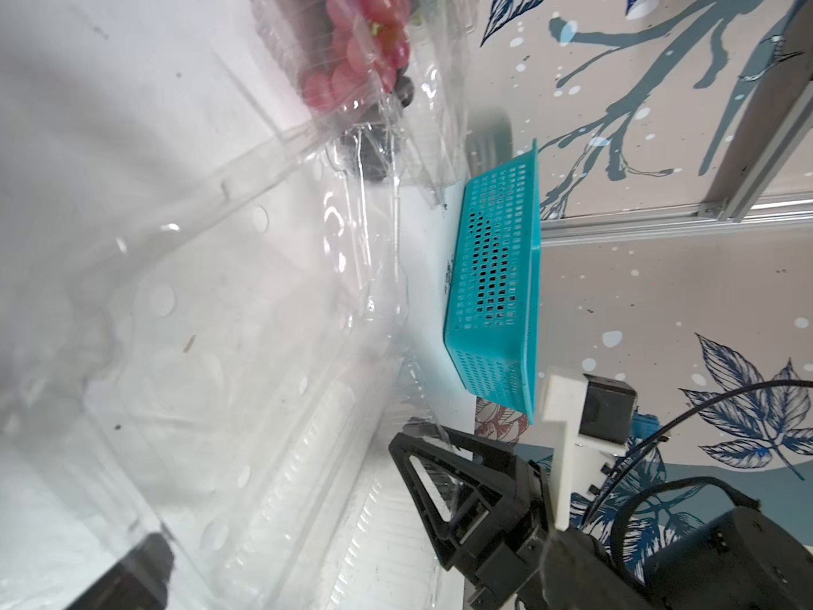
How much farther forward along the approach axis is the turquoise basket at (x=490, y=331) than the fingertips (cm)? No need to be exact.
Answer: Close to 36cm.
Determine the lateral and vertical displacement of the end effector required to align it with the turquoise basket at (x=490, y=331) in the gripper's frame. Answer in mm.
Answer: Go 169mm to the right and 128mm down.
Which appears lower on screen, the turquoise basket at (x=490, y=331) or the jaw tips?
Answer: In the picture, the jaw tips appear lower than the turquoise basket at (x=490, y=331).
